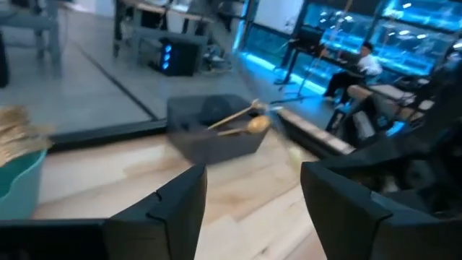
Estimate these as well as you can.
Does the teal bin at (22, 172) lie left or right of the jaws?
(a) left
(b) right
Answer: (a) left
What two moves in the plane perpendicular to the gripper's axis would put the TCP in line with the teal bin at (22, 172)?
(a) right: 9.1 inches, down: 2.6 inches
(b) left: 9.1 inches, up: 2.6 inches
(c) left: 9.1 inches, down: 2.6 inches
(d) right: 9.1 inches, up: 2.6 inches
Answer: (c) left: 9.1 inches, down: 2.6 inches
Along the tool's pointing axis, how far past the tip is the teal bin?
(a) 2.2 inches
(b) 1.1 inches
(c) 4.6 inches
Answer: (c) 4.6 inches
